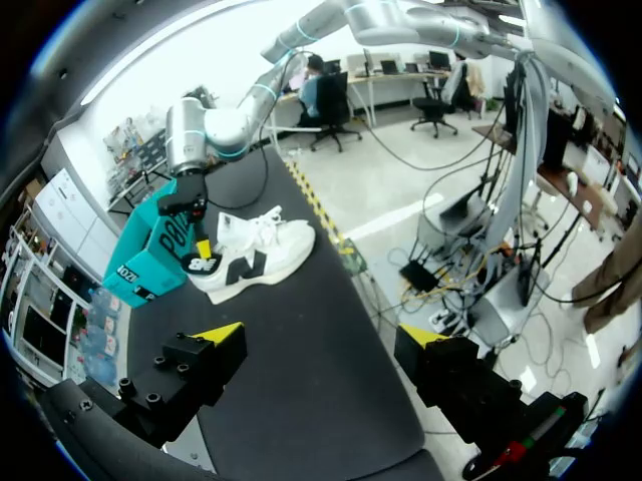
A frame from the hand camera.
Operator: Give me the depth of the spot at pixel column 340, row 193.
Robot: 1821 millimetres
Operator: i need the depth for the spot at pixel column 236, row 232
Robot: 369 millimetres
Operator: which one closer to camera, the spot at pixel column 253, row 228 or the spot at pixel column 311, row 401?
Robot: The spot at pixel column 311, row 401
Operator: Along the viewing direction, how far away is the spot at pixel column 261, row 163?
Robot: 848 millimetres
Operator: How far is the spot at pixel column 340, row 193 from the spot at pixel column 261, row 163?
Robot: 1068 millimetres
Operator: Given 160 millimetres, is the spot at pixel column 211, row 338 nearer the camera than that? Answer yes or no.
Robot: Yes
